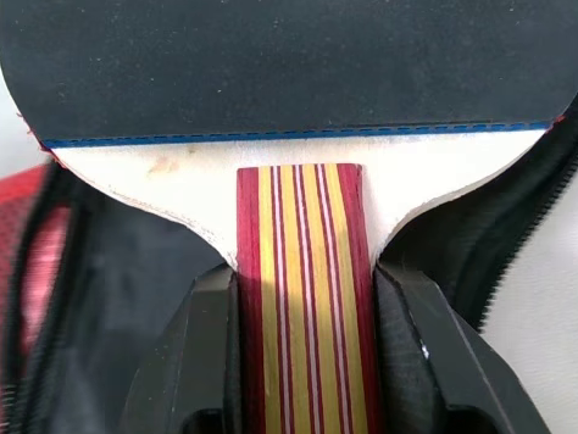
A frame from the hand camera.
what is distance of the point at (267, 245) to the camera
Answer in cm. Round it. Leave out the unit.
9
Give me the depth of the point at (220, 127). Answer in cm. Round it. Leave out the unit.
10
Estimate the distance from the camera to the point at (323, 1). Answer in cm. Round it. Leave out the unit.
11
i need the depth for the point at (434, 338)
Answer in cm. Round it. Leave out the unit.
7
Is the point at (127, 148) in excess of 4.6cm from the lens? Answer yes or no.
yes
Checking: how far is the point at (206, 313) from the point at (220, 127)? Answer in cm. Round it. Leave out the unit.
5
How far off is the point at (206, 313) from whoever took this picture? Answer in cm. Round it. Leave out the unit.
7
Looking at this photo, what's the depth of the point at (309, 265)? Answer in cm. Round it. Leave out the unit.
8
